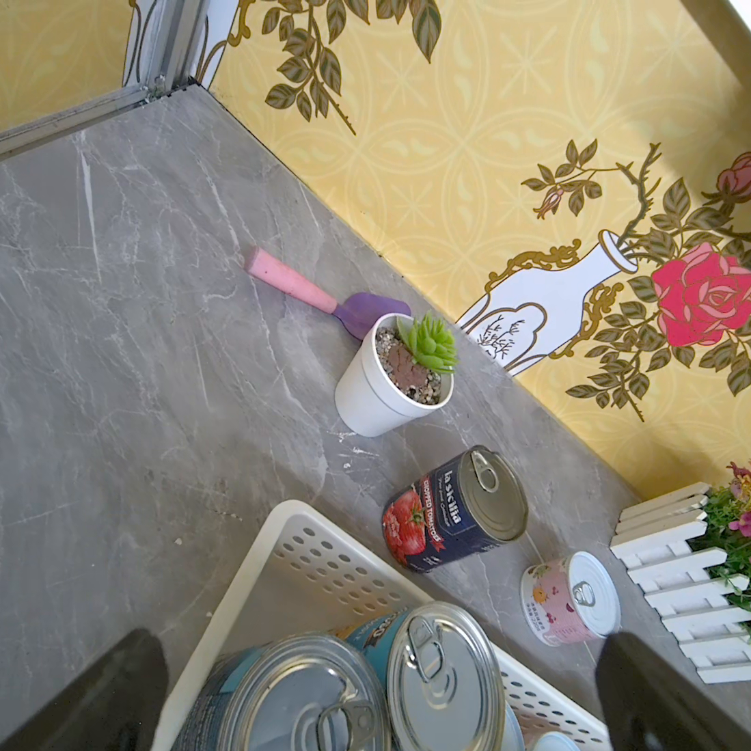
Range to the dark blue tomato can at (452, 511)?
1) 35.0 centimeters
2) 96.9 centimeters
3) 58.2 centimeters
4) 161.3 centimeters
1
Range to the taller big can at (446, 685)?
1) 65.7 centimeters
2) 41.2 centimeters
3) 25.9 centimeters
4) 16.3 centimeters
3
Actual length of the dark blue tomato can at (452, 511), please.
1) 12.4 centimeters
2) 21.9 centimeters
1
